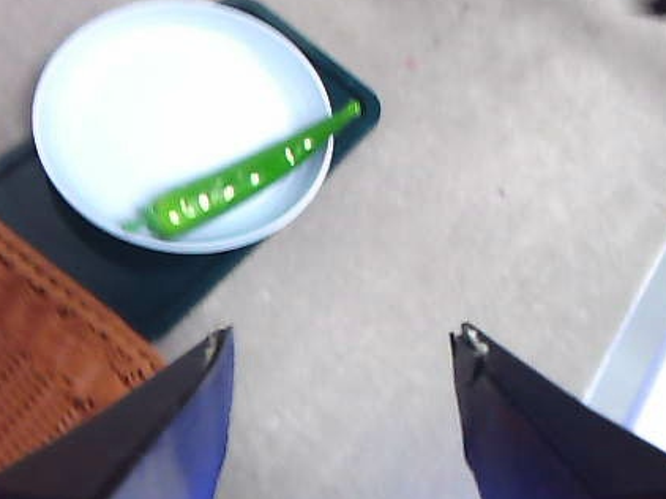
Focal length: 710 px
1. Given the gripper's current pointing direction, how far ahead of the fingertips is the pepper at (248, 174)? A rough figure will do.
about 36 cm
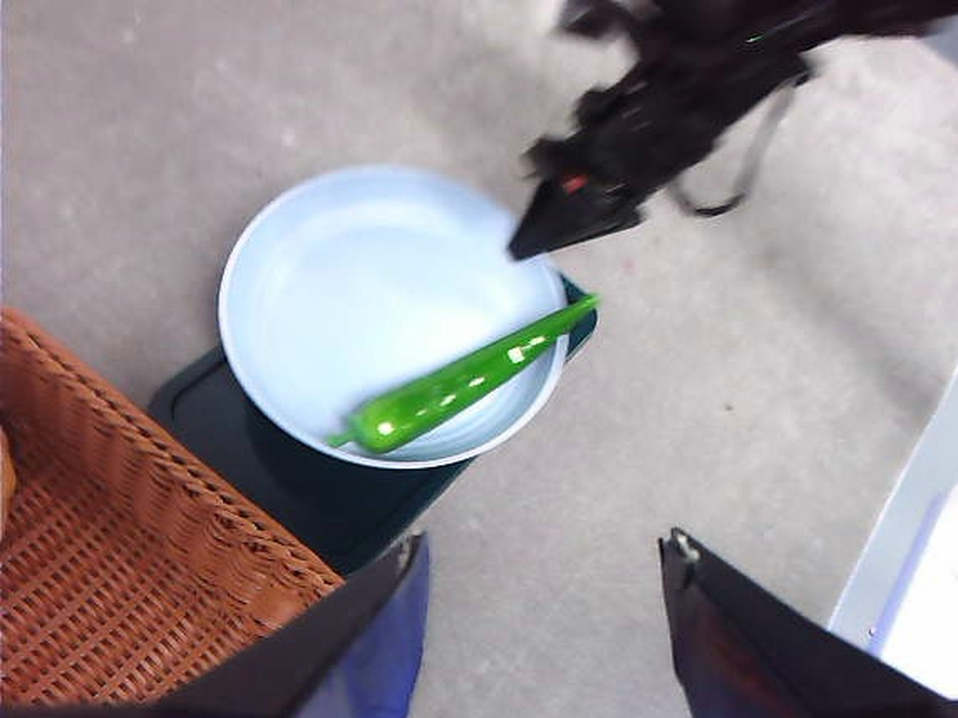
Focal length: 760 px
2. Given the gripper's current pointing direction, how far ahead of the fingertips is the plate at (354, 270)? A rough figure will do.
about 40 cm
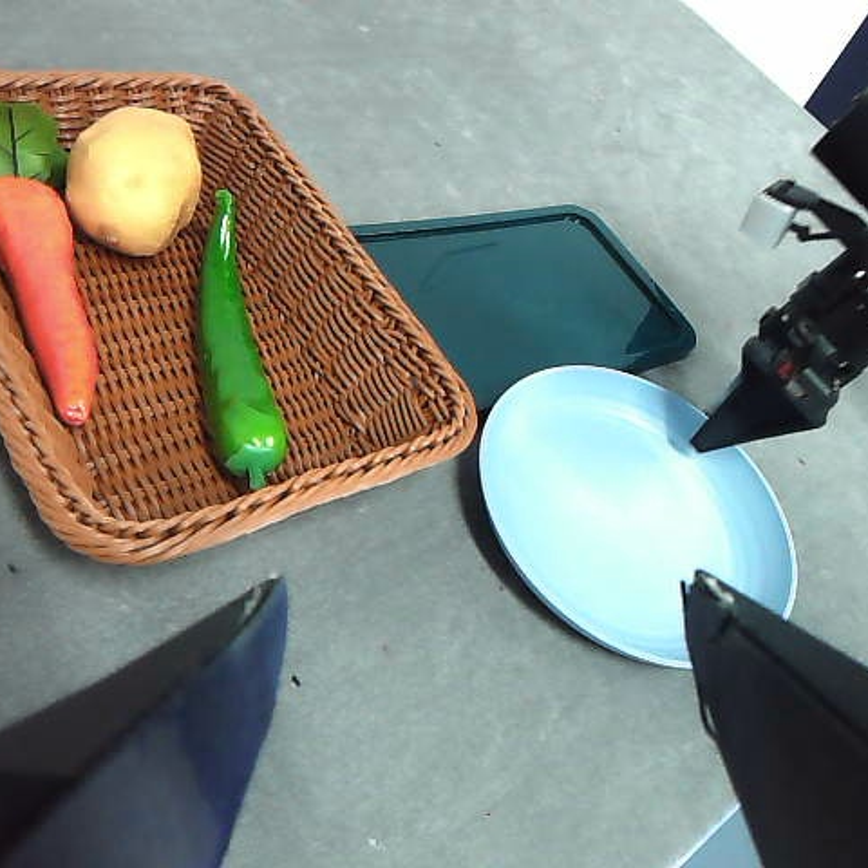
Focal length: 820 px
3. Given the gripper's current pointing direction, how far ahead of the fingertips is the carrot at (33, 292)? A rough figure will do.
about 26 cm
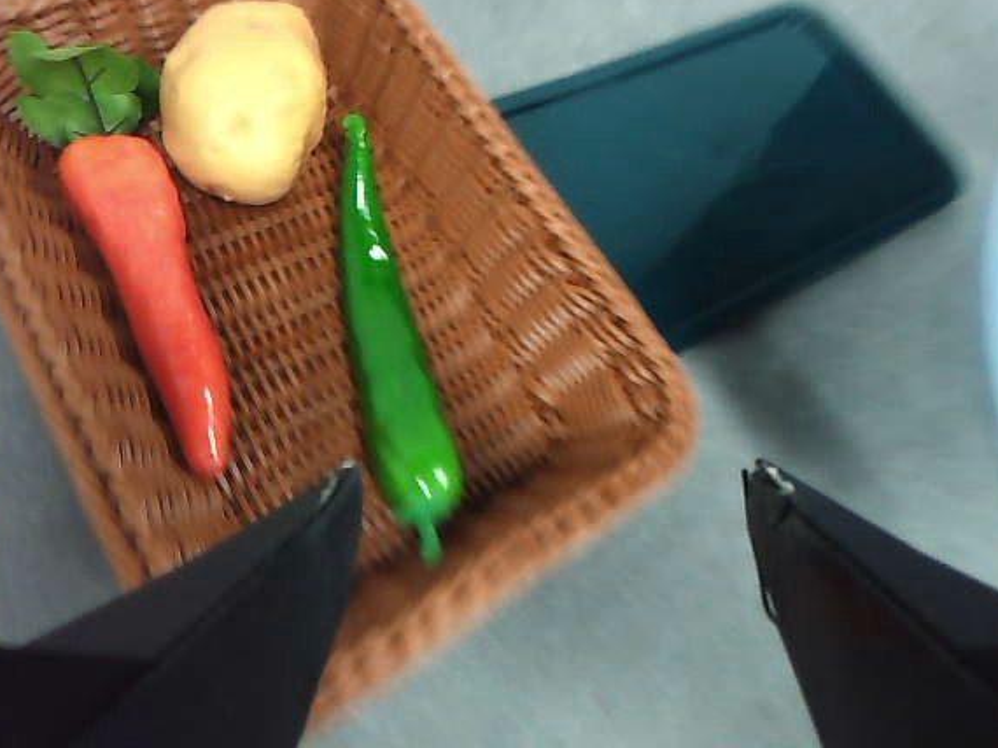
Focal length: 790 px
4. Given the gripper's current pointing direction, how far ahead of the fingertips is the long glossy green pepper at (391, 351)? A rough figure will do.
about 17 cm
